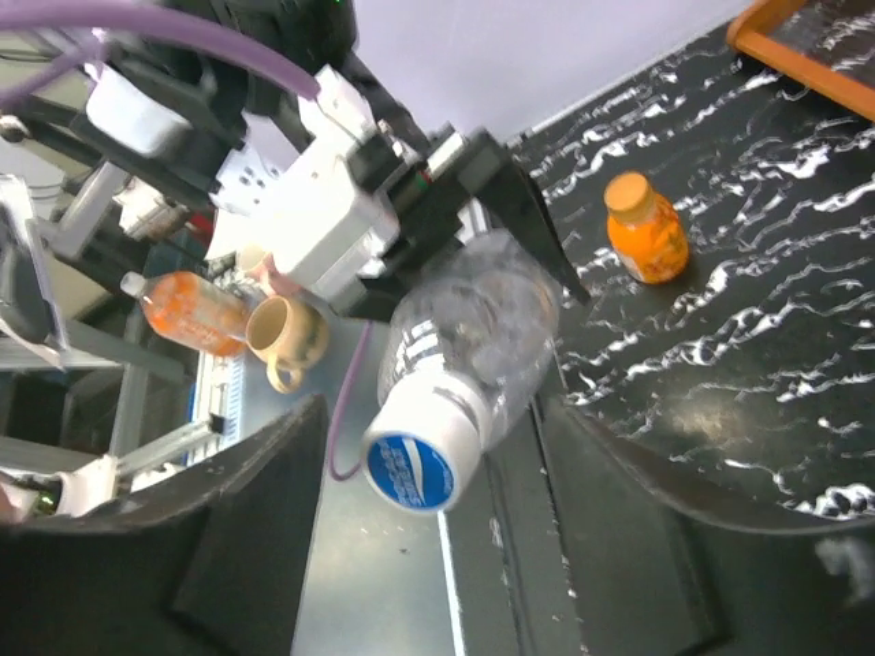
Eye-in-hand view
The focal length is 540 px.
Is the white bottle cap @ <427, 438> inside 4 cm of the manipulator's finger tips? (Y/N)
Y
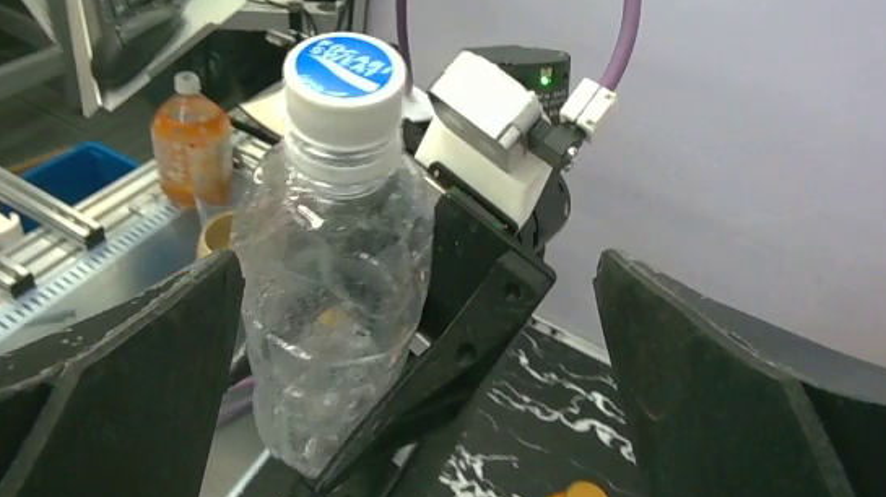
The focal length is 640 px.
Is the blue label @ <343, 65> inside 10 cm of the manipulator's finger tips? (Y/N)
Y
